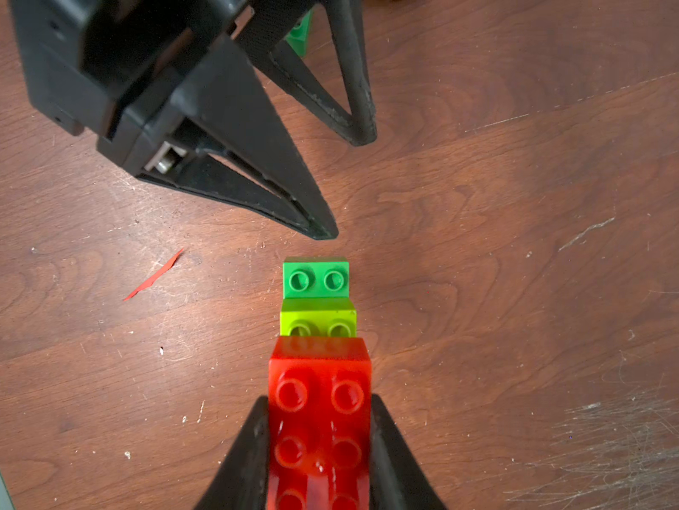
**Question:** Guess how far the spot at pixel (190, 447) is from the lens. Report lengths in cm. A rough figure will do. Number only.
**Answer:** 24

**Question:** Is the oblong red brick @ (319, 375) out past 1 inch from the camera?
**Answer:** yes

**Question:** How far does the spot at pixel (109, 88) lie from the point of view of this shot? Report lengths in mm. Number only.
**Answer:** 69

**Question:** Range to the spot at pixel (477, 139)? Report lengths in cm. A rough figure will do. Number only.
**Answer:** 23

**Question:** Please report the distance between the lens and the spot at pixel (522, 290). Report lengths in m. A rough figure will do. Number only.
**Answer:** 0.25

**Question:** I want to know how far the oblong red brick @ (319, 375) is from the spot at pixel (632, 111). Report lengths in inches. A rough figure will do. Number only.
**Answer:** 13

